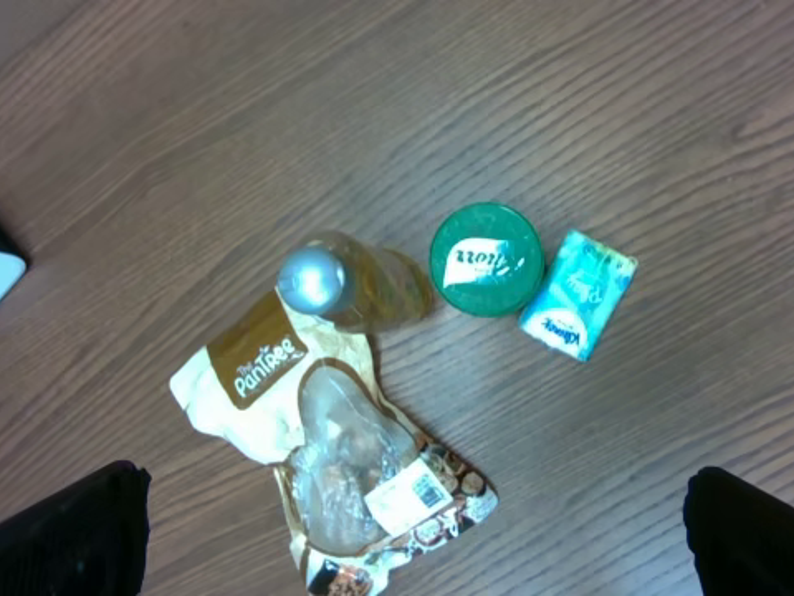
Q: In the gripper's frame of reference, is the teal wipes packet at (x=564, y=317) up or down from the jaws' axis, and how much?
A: Go 3 in down.
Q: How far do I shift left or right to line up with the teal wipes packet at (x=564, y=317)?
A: Estimate: 3 in right.
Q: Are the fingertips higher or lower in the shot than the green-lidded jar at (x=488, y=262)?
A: In the shot, the fingertips appear lower than the green-lidded jar at (x=488, y=262).
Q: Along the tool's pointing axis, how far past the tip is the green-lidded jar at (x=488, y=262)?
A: That'd be 8 in.
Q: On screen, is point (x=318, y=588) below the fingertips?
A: Yes.
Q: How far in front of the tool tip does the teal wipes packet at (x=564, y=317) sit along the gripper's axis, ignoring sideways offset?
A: Looks like 10 in.
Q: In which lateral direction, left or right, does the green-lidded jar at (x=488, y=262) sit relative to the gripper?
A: Right, judging by the image.
